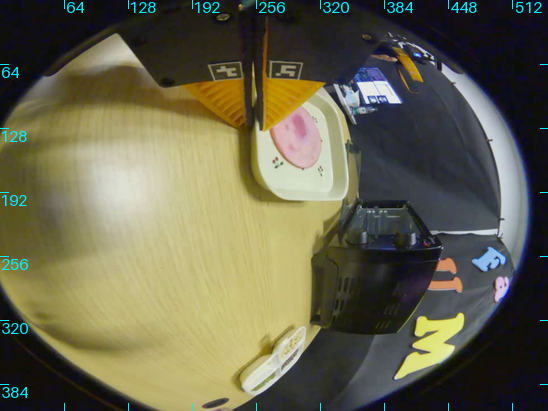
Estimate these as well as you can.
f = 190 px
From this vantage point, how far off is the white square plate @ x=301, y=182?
20.4 centimetres

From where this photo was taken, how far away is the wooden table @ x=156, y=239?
8.1 centimetres

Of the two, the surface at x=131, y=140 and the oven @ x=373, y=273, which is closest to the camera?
The surface at x=131, y=140

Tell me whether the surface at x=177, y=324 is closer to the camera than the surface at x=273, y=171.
Yes

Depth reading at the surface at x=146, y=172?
7.6 centimetres

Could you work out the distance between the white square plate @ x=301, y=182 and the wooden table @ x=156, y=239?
16.2 centimetres

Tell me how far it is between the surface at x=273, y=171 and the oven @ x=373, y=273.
20.3 centimetres

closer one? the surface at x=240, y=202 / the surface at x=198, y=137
The surface at x=198, y=137

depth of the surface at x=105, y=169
5.6 centimetres

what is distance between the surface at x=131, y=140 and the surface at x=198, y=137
4.4 centimetres

